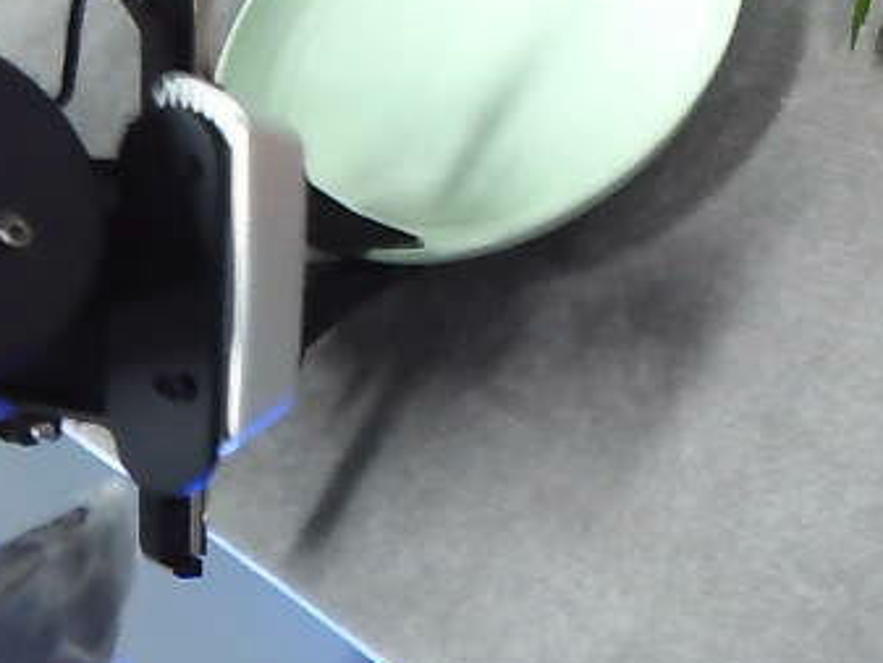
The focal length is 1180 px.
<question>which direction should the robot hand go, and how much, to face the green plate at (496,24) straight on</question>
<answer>1.9 cm left, then 0.8 cm up</answer>
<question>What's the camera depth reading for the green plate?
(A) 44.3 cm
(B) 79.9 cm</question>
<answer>(A) 44.3 cm</answer>
